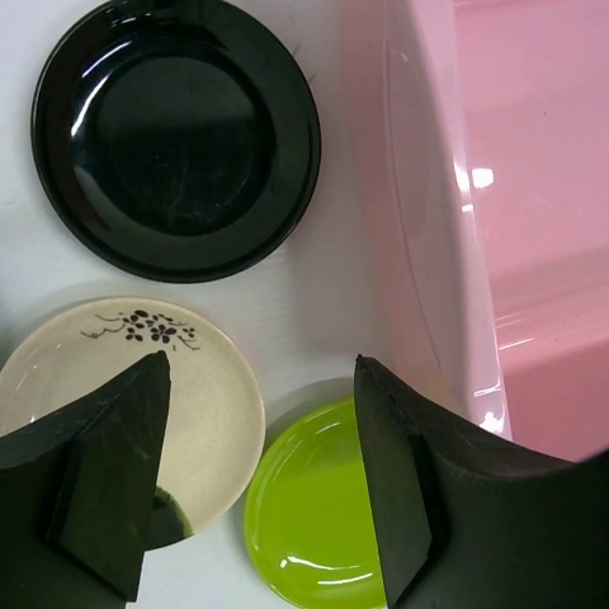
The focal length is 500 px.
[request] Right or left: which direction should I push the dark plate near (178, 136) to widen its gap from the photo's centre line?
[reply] left
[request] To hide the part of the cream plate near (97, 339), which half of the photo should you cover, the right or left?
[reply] left
